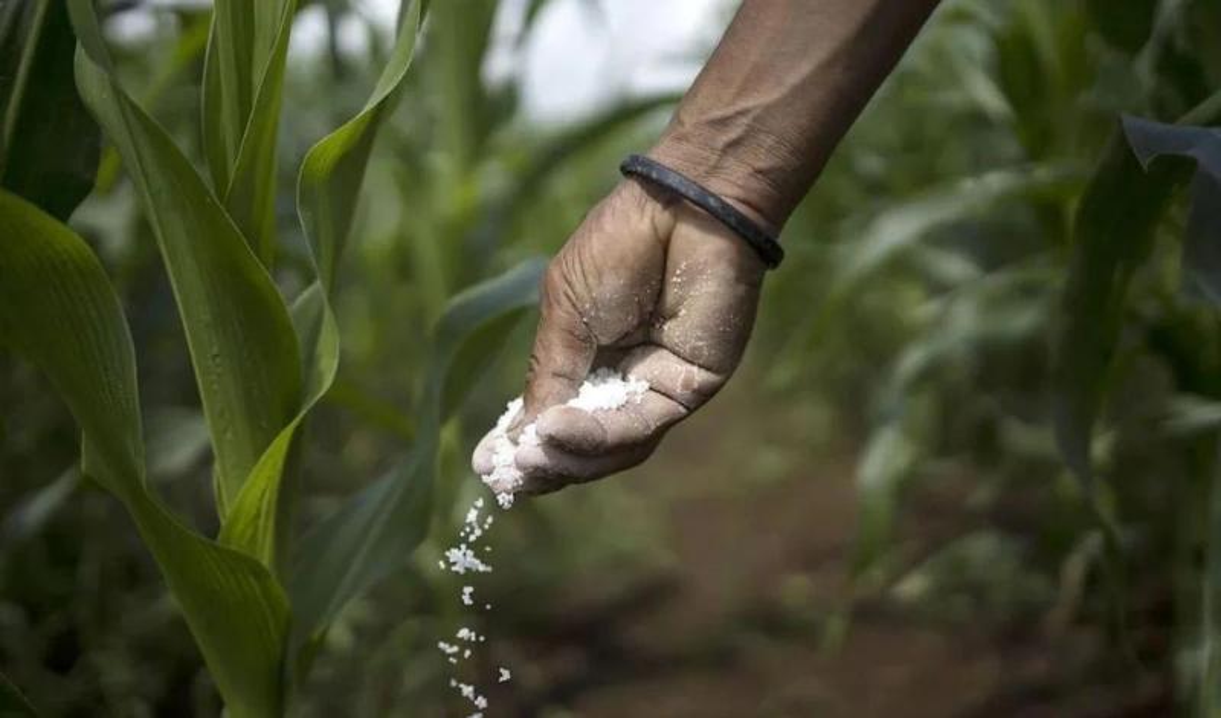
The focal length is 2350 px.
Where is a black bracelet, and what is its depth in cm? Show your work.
Position in the image: (707, 205)
Opposite edges: (629, 156), (783, 255)
Apparent span = √((783 - 629)² + (255 - 156)²) = 183 px
True span ≈ 6.8 cm
Depth = focal length × true span / apparent span = 2350 × 6.8 / 183 = 87.3 cm
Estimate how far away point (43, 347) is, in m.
0.853
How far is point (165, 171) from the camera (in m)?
0.865
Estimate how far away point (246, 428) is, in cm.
93.4
